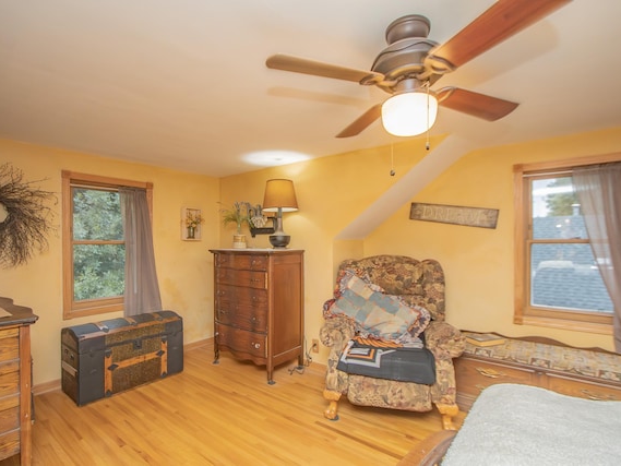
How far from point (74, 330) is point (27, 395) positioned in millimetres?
1073

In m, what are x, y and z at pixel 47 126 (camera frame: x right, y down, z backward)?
(-1.96, -0.80, -2.31)

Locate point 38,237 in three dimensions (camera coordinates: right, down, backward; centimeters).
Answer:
(-246, 4, -279)

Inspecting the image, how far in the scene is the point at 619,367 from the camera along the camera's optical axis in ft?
6.97

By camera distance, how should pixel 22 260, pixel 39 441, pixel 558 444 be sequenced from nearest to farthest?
pixel 558 444 < pixel 39 441 < pixel 22 260

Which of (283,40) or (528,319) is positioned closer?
(283,40)

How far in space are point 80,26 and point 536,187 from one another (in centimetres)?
335

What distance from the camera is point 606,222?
2421mm

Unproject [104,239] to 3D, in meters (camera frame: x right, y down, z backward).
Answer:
(-2.20, 0.07, -3.29)

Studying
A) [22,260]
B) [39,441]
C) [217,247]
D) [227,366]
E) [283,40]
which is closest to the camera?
[283,40]

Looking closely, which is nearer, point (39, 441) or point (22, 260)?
point (39, 441)

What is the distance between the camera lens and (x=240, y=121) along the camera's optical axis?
224cm

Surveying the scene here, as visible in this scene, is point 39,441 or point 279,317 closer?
point 39,441

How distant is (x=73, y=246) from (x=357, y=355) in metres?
2.92

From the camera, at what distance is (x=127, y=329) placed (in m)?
2.84

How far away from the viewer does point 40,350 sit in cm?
280

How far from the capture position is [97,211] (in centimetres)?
326

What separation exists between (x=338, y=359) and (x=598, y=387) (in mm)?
1723

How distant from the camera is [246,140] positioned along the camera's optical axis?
8.76ft

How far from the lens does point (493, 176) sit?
9.34ft

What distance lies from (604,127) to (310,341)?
3.17 metres

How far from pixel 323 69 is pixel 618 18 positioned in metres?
1.15

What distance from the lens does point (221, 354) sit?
3757 millimetres
